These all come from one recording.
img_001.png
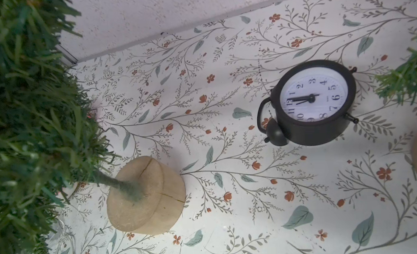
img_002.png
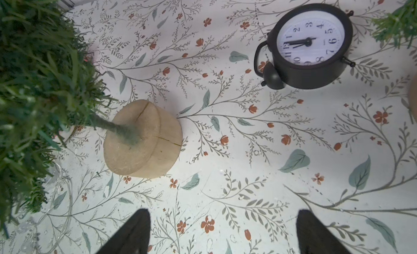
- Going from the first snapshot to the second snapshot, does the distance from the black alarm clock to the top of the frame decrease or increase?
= decrease
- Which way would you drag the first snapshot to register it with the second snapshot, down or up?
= up
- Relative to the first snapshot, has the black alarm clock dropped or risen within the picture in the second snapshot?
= risen
